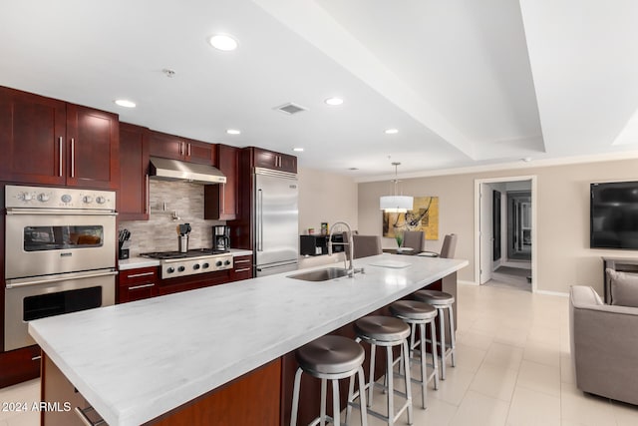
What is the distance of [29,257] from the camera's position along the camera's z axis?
102 inches

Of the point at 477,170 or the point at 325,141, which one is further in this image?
the point at 477,170

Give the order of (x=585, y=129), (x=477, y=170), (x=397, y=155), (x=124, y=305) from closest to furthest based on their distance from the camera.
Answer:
(x=124, y=305)
(x=585, y=129)
(x=397, y=155)
(x=477, y=170)

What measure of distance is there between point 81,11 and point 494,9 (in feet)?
7.43

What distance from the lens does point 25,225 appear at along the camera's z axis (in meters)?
2.57

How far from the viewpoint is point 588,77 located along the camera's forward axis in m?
2.33

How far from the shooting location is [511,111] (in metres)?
3.74

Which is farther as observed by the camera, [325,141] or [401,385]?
[325,141]

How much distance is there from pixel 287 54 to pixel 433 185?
18.3ft

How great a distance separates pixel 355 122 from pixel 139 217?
2.55m

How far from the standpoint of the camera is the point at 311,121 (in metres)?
3.27

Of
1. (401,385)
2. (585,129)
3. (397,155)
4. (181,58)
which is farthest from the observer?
(397,155)

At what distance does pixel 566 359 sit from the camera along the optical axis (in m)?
2.99

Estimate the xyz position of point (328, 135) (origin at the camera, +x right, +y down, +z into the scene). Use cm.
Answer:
(11, -93, 381)

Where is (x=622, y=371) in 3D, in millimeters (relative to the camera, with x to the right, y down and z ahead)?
(2111, 1102, 2227)

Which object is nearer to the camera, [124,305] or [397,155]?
[124,305]

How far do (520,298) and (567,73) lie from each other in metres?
4.16

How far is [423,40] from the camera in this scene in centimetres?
227

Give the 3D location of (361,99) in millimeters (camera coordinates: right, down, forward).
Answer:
(353, -946, 2666)

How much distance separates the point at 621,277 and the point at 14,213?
188 inches

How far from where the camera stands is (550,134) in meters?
3.85

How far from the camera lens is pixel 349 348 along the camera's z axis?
1.60 metres

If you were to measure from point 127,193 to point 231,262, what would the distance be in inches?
56.1
